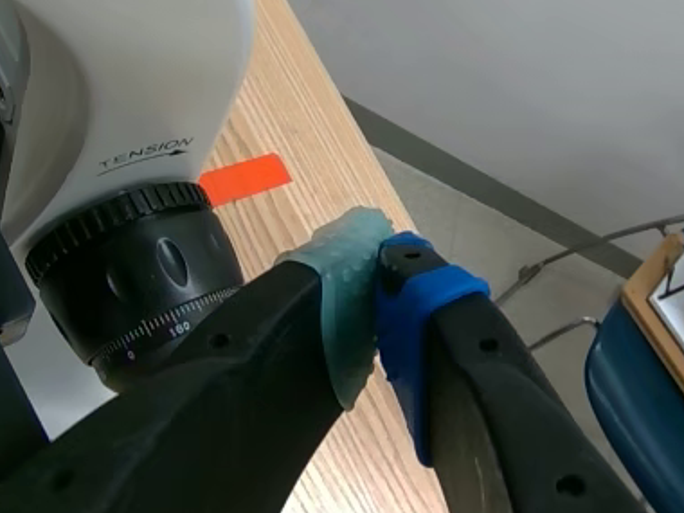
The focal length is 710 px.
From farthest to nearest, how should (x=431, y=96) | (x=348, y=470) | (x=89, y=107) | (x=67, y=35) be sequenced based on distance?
(x=431, y=96) > (x=348, y=470) > (x=89, y=107) > (x=67, y=35)

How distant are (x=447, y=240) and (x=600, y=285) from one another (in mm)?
444

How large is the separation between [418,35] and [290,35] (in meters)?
0.778

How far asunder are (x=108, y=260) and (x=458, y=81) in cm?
113.5

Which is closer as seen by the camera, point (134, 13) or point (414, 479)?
point (134, 13)

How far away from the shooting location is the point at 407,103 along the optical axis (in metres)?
1.333

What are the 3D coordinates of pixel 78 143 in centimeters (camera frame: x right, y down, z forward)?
(-6.1, -2.7, 17.3)

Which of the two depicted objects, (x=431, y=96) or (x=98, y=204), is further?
(x=431, y=96)

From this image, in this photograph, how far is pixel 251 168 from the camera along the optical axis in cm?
40.8

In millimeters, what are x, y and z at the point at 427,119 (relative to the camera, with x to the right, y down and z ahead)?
(168, -267, 1362)

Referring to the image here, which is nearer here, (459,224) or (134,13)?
(134,13)

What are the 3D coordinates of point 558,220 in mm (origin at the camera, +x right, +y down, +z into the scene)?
(491, -82, 1549)

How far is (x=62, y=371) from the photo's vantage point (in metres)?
0.272

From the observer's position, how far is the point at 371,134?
1431 mm

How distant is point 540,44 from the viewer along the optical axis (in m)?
1.138

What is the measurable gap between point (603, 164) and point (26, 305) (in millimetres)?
1359

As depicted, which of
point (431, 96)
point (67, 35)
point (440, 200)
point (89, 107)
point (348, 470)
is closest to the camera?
point (67, 35)

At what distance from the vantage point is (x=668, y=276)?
100.9 centimetres

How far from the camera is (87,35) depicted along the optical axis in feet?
0.453

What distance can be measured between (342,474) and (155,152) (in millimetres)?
227

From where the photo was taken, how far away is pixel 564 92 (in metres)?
1.219

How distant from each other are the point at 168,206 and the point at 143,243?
1.4cm

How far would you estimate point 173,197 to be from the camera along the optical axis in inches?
8.31
